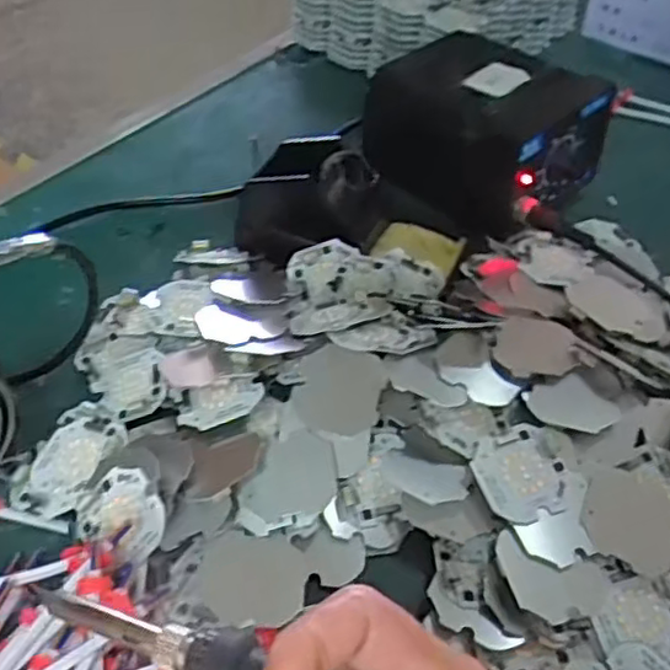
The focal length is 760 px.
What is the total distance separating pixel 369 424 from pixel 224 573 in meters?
0.104

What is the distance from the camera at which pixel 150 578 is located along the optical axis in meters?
0.369

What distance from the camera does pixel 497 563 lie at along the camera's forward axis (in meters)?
0.366

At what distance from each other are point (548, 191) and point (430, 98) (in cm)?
10.6

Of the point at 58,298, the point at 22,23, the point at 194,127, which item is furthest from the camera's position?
the point at 22,23

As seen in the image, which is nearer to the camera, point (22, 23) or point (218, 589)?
point (218, 589)

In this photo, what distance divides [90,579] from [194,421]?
0.093 m

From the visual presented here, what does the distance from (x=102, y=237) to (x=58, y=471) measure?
0.650ft

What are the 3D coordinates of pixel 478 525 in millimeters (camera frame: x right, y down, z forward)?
(71, 94, 378)

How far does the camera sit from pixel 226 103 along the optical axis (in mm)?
655

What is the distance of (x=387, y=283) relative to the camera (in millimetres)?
480

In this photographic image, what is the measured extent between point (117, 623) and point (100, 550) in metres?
0.114

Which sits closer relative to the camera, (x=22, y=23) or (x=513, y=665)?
(x=513, y=665)

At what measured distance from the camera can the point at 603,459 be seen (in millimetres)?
393

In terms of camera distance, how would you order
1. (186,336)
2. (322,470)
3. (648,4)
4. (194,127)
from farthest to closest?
(648,4) → (194,127) → (186,336) → (322,470)

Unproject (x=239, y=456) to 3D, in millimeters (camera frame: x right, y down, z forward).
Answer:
(-50, 63, 396)

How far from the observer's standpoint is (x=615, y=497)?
384mm

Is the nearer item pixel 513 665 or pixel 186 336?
pixel 513 665

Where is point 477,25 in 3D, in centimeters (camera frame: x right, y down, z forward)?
(11.6, -25.2, 61.9)

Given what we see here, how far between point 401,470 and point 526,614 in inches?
3.61

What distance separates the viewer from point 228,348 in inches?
16.20

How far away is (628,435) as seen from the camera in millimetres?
399

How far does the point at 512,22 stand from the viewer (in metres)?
0.658
